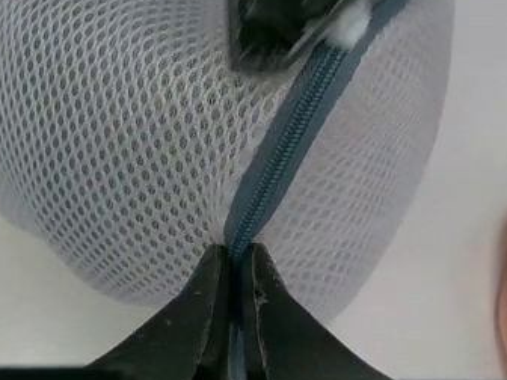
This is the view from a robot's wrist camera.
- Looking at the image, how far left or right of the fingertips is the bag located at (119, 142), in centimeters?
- 2.9 centimeters to the left.
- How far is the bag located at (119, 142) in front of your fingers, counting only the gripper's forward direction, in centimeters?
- 2.0 centimeters.
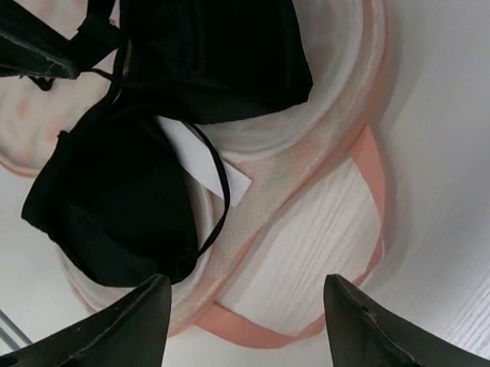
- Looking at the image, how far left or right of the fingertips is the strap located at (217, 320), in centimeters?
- 2.5 centimeters to the left.
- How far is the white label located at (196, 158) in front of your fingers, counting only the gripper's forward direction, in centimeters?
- 13.5 centimeters.
